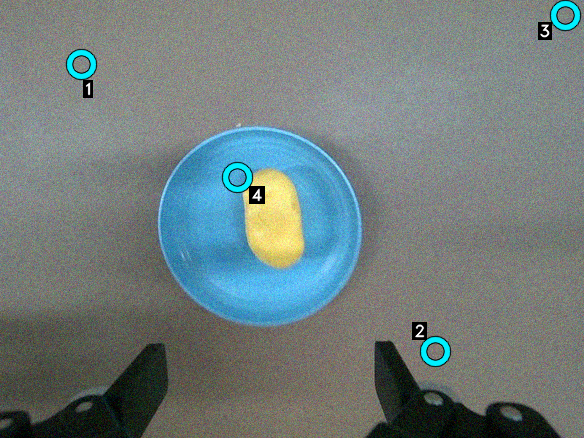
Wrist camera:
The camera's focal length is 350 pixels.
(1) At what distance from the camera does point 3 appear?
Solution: ~30.8 centimetres
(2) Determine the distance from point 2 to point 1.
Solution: ~47.0 centimetres
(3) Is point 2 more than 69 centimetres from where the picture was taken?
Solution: nope
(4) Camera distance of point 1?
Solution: ~34.1 centimetres
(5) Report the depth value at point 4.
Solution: ~34.9 centimetres
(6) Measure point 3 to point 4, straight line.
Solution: ~32.6 centimetres
